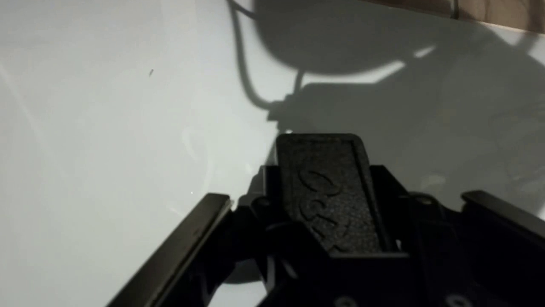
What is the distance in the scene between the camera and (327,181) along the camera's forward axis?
0.149 meters

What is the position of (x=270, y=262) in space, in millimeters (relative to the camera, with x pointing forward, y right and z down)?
(106, -1, 37)

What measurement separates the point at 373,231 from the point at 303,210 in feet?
0.099

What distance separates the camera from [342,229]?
13.1 centimetres

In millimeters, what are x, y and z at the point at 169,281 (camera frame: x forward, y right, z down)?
(82, -27, 33)

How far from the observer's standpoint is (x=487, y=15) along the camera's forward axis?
421mm

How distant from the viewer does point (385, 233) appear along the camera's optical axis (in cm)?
13.1

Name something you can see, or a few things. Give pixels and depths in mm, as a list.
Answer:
- black block (329,170): 153 mm

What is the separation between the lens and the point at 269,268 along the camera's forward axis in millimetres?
108

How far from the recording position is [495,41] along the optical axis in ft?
1.290

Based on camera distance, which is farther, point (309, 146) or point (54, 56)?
point (54, 56)

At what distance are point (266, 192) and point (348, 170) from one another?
0.046 m

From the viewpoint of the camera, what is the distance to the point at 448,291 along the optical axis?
0.237 ft

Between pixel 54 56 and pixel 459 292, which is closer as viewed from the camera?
pixel 459 292

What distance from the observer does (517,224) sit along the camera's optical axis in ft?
0.360

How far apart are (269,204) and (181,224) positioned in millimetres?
34

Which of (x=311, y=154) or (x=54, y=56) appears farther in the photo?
(x=54, y=56)

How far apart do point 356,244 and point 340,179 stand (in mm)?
34
